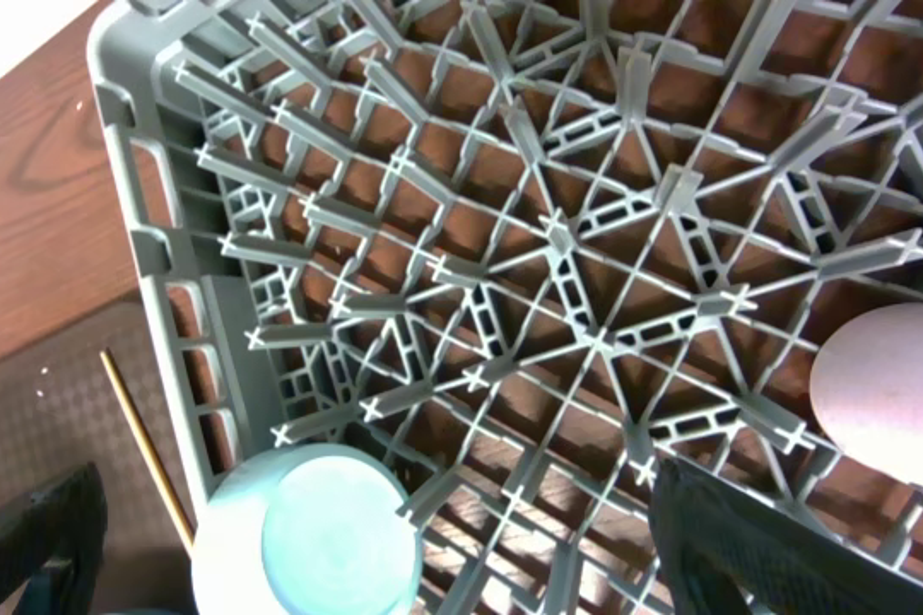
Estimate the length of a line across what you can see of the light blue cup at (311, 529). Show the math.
Physical span ≈ 10.7 cm
Opposite edges: (199, 529), (414, 529)
Span in pixels = 414 - 199 = 215 px
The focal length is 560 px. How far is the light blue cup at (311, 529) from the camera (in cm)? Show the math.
Distance = focal length * physical span / span in pixels = 560 * 10.7 / 215 = 27.9 cm
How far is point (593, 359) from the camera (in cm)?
29.8
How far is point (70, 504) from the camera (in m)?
0.086
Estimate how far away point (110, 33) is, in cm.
32.5
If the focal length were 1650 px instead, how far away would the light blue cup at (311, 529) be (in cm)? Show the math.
Distance = focal length * physical span / span in pixels = 1650 * 10.7 / 215 = 82.1 cm
